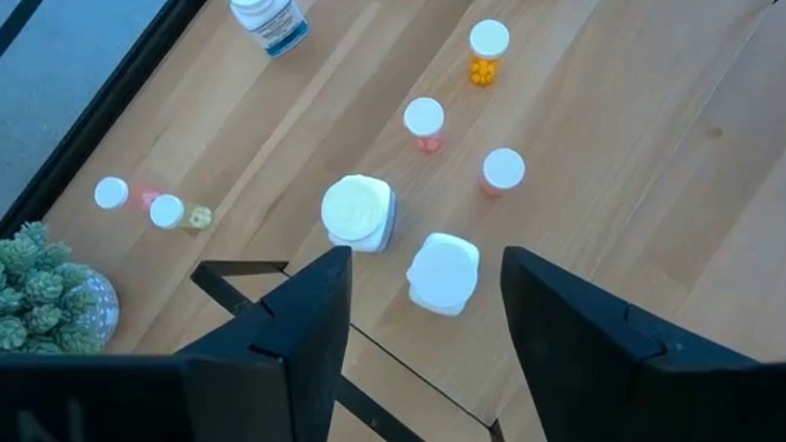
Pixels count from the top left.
(1) If I tell someone standing where the camera is to look right of the white cap at x=489, y=35 to find the green plant, is that correct advice?
Solution: no
(2) If I flick the green plant sideways toward whichever left-or-right border of the image is closest, does it go right or left?
Solution: left
(3) During a left-to-right gripper sweep in the camera's view, is the white cap at x=489, y=35 reached before or after the gripper's present spot?
Solution: after
